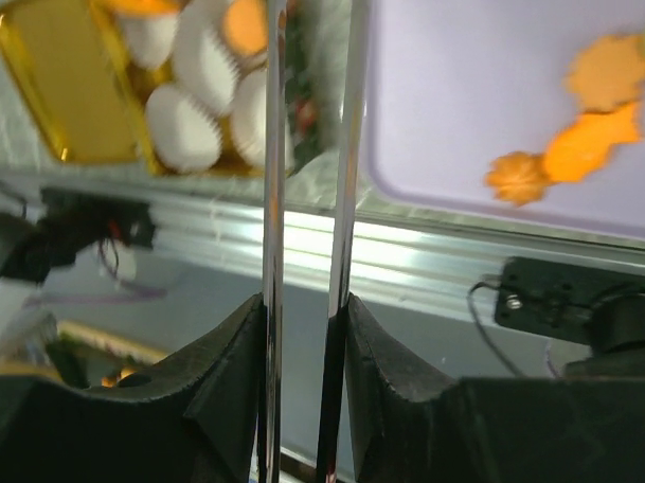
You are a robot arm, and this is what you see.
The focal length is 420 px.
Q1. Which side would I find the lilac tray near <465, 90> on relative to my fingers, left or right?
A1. right

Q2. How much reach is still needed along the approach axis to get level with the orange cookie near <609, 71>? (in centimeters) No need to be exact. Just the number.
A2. 16

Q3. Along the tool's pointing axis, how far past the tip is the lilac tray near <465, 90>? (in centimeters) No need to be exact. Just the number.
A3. 20

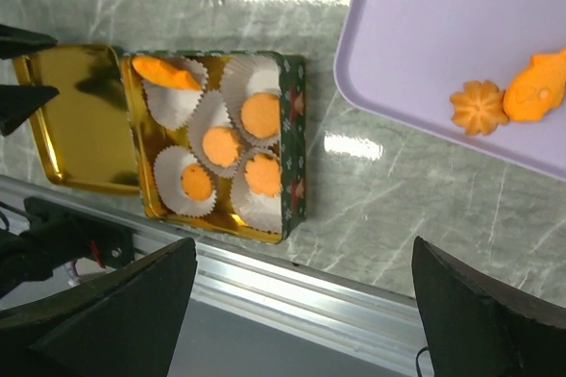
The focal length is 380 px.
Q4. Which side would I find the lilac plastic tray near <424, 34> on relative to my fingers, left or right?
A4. right

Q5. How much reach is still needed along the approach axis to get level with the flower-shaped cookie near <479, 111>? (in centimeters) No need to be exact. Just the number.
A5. 16

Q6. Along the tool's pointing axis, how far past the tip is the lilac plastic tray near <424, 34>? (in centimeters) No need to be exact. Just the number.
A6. 21

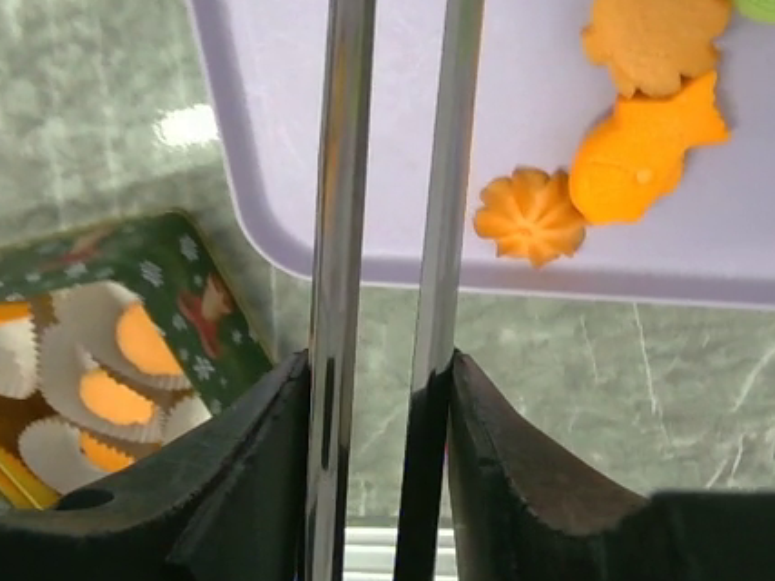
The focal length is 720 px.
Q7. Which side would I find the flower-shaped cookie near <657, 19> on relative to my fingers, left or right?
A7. right

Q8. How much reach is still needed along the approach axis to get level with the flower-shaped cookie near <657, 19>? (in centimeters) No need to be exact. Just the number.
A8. 12

